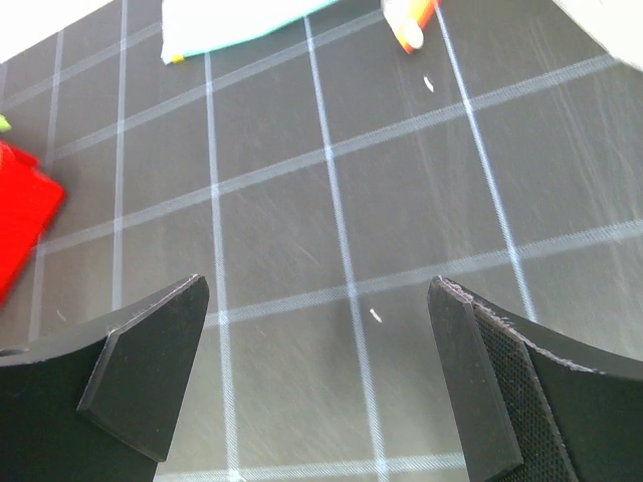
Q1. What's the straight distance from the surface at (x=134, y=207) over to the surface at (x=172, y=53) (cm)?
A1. Roughly 16.0 cm in a straight line.

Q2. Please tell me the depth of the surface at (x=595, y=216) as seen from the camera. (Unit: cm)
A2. Looks like 22.6 cm.

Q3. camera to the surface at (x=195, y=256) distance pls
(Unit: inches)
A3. It's about 12.7 in away.

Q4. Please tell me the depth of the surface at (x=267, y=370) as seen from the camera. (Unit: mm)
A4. Around 276 mm.

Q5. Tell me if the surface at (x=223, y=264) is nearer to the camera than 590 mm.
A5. Yes.

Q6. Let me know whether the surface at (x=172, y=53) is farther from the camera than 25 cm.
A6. Yes.

